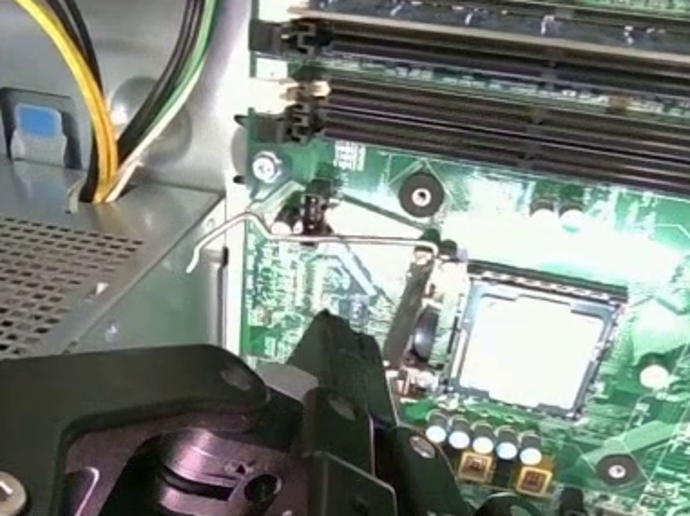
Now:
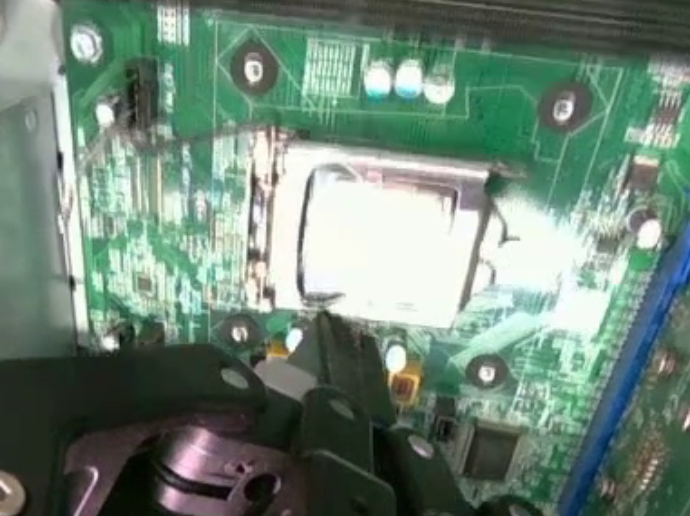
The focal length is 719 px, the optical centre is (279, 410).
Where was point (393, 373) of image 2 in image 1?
[527, 468]
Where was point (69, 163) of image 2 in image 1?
[236, 259]
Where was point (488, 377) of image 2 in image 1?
[617, 474]
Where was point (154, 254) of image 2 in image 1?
hidden
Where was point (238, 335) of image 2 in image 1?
hidden
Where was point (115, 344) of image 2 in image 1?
hidden
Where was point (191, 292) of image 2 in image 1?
hidden
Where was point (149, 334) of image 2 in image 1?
hidden
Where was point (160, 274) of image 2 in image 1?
hidden
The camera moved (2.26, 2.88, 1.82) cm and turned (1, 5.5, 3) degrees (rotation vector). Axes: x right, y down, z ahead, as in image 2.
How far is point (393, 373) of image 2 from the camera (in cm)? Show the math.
Same point in image 1: (527, 468)
Lens distortion: small
With the camera's turn undone = (527, 468) rotated by (-1, -5.5, -3) degrees = (455, 468)
Parallax in y = 468 - 373 = 95 px
Pixels from centre = 468 - 410 = 58 px
Depth = (focal length · move down - pixels from centre · move ahead) / parallax = (719 · 2.88 - 58 · 1.82) / 95 = (2070.72 - 105.56) / 95 = 1965.16 / 95 = 20.7 cm
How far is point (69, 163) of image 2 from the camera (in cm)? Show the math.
Same point in image 1: (236, 259)
Lens distortion: small
With the camera's turn undone = (236, 259) rotated by (-1, -5.5, -3) degrees = (159, 275)
Parallax in y = 275 - 163 = 112 px
Pixels from centre = 275 - 410 = -135 px
Depth = (focal length · move down - pixels from centre · move ahead) / parallax = (719 · 2.88 - (-135) · 1.82) / 112 = (2070.72 - (-245.7)) / 112 = 2316.42 / 112 = 20.7 cm
